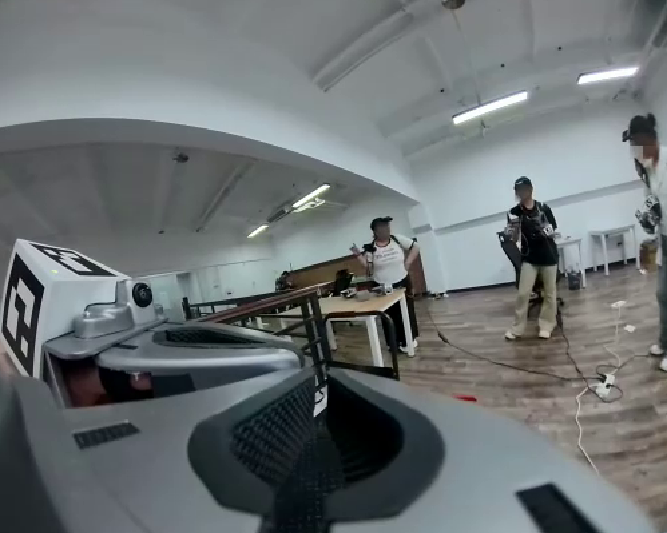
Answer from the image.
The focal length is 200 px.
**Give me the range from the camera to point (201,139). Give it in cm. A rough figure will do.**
Around 106 centimetres

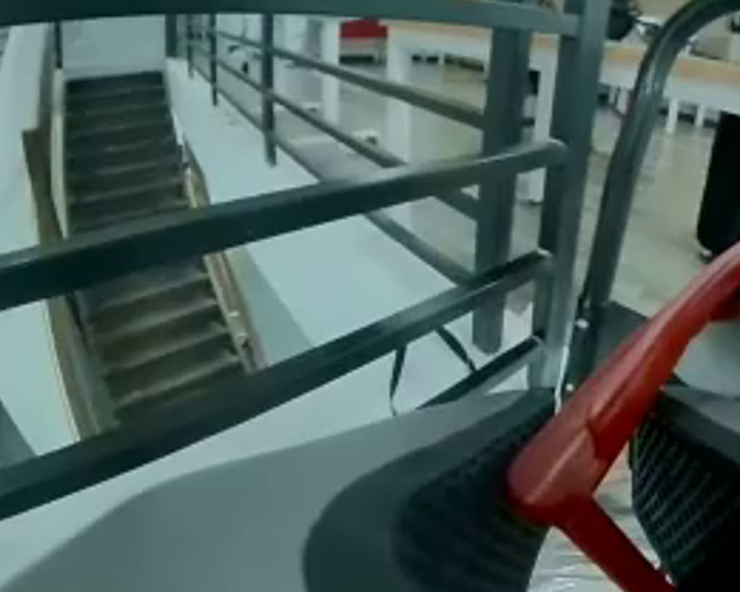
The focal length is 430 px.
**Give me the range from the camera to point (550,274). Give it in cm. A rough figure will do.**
Around 63 centimetres

